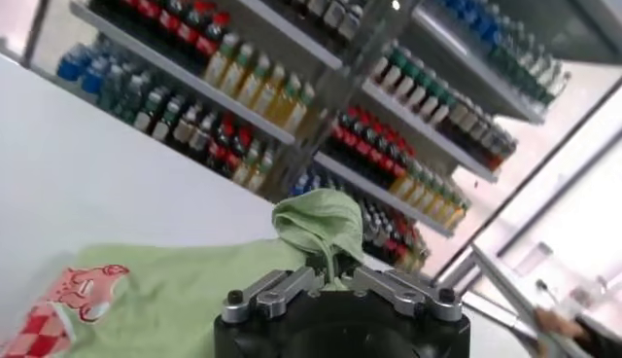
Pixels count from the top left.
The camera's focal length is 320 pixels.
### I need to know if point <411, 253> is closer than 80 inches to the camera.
yes

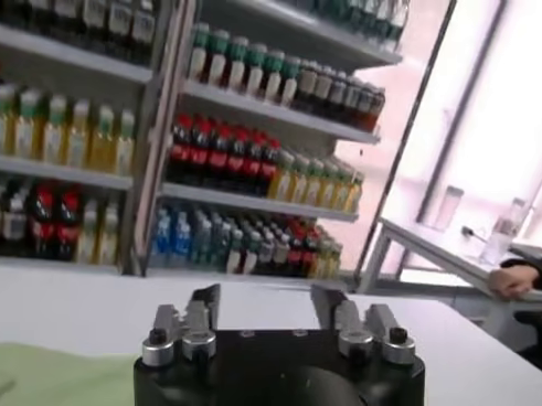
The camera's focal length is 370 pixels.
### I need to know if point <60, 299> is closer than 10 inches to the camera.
no

